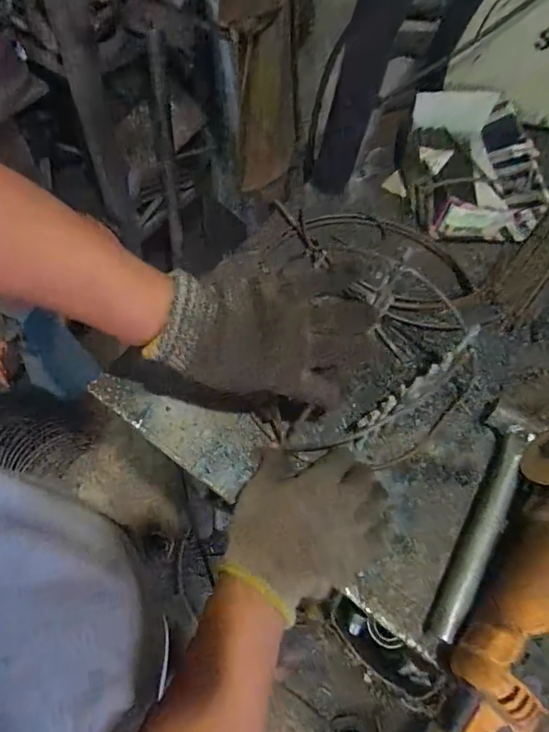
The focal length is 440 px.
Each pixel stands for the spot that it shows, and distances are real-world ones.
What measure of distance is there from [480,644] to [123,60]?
1256 mm

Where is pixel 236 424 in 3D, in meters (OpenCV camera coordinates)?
(-0.041, 0.061, 0.449)

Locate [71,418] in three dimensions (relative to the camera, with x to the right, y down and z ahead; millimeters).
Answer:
(-635, 167, 1319)

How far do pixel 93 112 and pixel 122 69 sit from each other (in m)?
0.153

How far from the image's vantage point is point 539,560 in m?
0.367

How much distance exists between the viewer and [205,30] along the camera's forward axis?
41.36 inches

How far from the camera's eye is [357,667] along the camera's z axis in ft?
3.433

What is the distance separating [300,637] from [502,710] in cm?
94.0

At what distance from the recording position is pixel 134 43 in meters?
1.024

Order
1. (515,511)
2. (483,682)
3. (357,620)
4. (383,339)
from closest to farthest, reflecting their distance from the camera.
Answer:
(483,682) → (515,511) → (383,339) → (357,620)

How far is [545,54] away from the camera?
2.150 feet

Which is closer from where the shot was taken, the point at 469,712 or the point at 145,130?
the point at 469,712

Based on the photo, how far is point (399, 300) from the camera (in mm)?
551

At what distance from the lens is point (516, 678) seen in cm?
31.1

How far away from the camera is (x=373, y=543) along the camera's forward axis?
1.310 feet

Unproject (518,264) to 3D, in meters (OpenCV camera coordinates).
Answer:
(0.300, -0.123, 0.592)

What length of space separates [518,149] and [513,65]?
13.3cm

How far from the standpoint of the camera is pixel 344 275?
38.8 centimetres

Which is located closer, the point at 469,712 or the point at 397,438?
the point at 469,712

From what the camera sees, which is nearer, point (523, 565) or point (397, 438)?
point (523, 565)

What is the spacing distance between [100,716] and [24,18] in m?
1.194

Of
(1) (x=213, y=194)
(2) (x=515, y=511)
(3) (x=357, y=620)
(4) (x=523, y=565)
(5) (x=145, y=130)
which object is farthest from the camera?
(1) (x=213, y=194)

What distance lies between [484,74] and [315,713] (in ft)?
4.319
